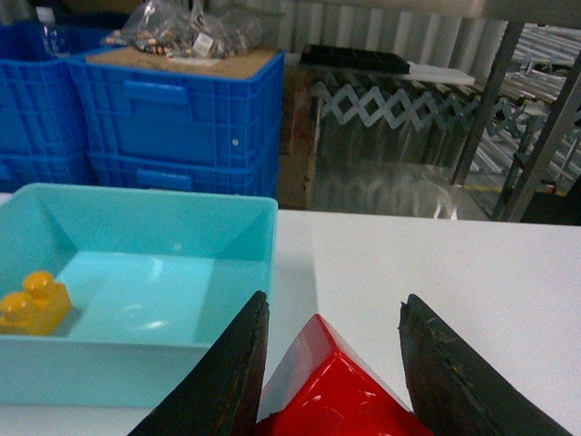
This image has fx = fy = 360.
how far away is the spot at <43, 210> from the camera in this shot
Tell me briefly.
46.8 cm from the camera.
how far away is the shelf at <488, 100> from the camera in this shot
Tell me briefly.
123.6 cm from the camera.
how far away is the folding lattice barrier at <390, 109> from the camera in this shot
Tell me briefly.
151.9 cm from the camera.
how far away is the spot at <234, 275> from the camera in this shot
Tell me briefly.
49.0 cm from the camera.
how far away is the red block at <336, 391> from the camera in this shot
Tell me briefly.
7.4 cm from the camera.
